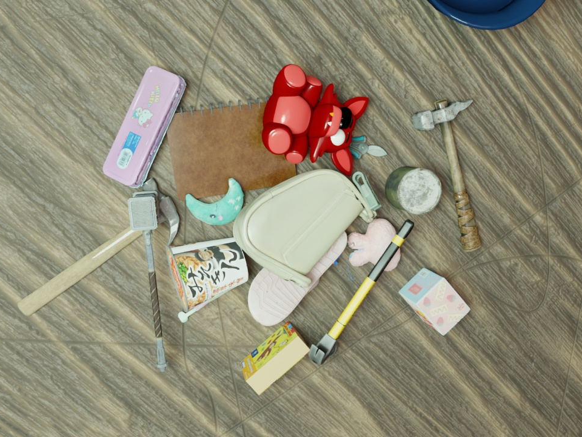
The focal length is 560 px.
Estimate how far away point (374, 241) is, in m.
1.083
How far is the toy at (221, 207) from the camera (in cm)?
102.8
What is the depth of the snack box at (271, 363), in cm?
107.4
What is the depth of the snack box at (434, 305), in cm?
112.8
